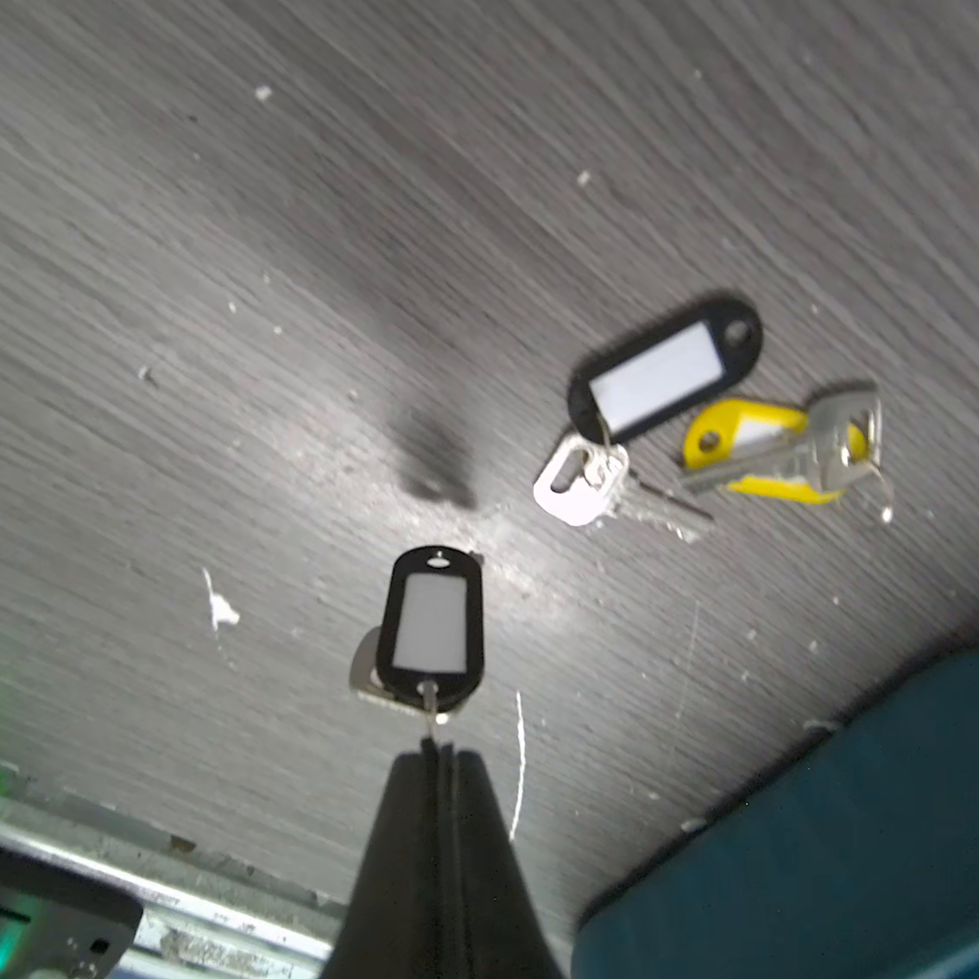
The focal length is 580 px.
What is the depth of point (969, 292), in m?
0.14
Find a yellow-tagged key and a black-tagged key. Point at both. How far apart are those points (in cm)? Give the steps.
Yellow-tagged key: at (735, 425), depth ≈ 14.9 cm
Black-tagged key: at (690, 356), depth ≈ 14.0 cm
Offset across the image ≈ 2.2 cm
Depth offset = 14.9 - 14.0 = 0.9 cm
Total distance = √(offset across the image² + depth offset²) = √(2.2² + 0.9²) = 2.4 cm
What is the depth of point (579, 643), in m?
0.18
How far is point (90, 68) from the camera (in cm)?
11.5
